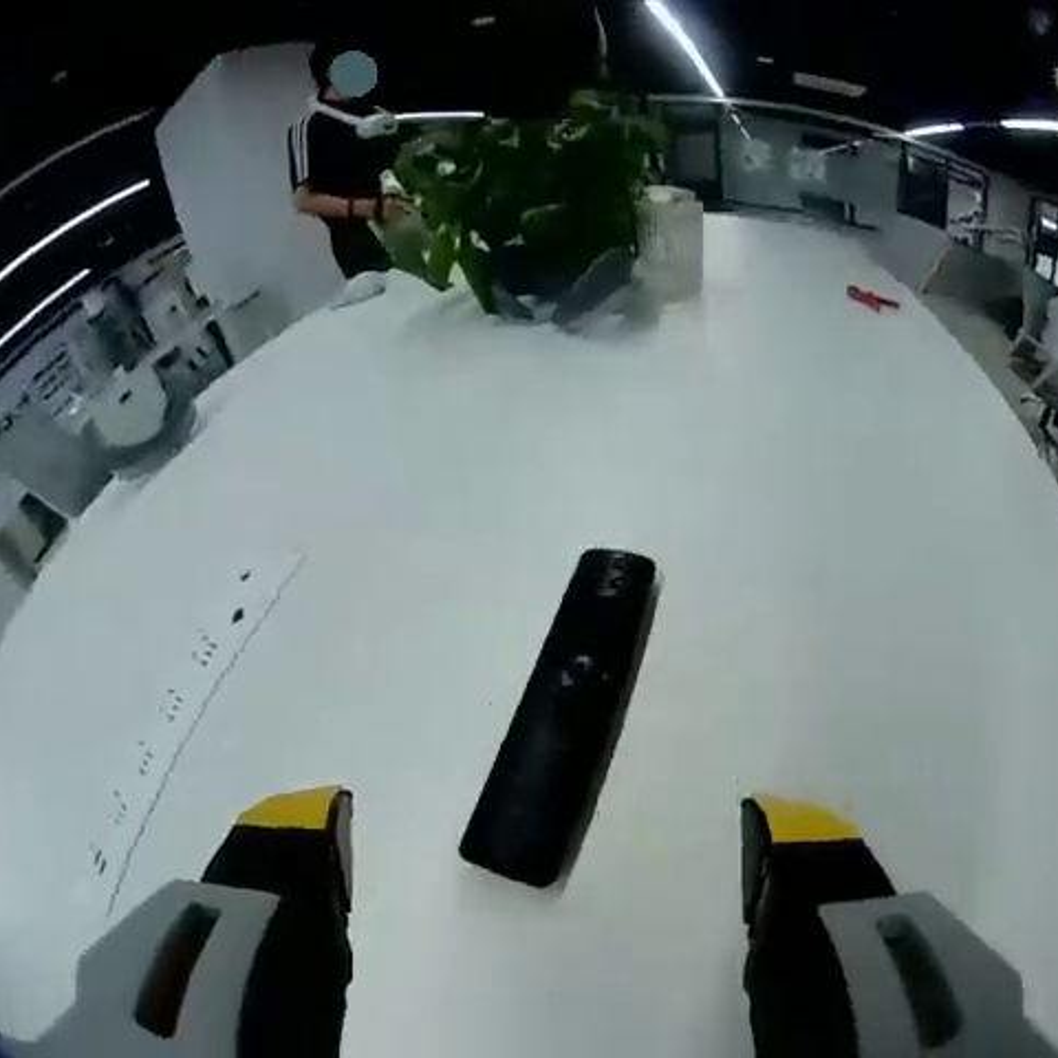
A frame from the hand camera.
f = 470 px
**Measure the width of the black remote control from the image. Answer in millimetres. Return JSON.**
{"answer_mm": 43}

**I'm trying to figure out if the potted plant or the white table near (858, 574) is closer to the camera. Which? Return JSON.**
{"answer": "white table"}

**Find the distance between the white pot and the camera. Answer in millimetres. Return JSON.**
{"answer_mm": 439}

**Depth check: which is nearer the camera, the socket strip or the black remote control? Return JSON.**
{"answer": "black remote control"}

